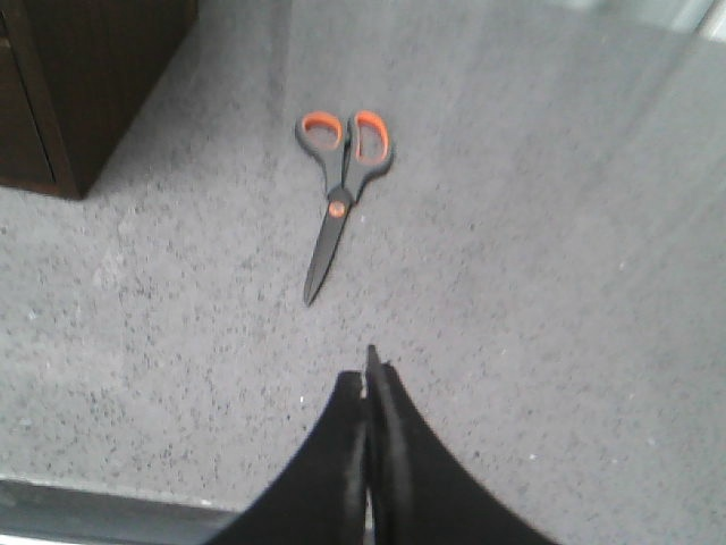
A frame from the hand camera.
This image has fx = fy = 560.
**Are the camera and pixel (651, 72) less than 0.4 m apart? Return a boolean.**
False

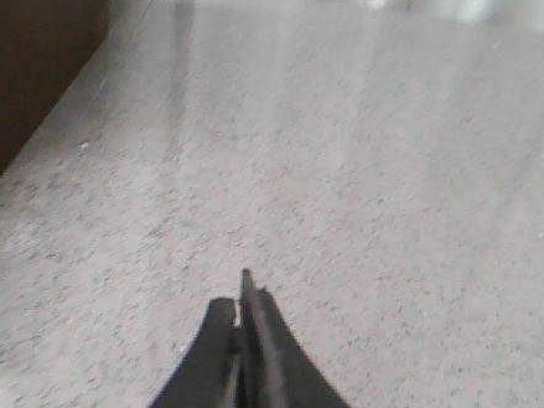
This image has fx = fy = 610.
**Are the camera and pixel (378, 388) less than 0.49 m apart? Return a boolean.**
True

